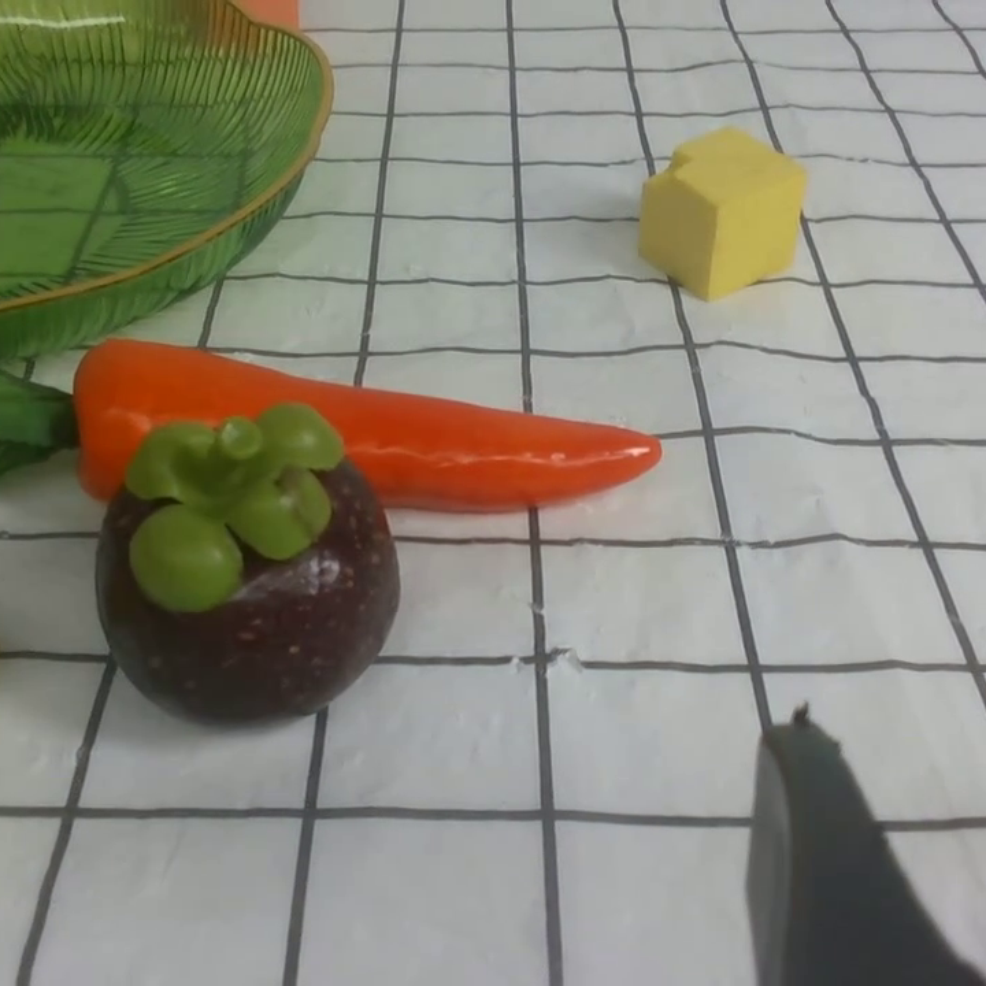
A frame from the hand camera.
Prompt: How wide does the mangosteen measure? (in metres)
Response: 0.062 meters

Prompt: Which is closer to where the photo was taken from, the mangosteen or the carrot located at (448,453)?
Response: The mangosteen

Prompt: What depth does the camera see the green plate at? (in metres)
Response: 0.468 meters

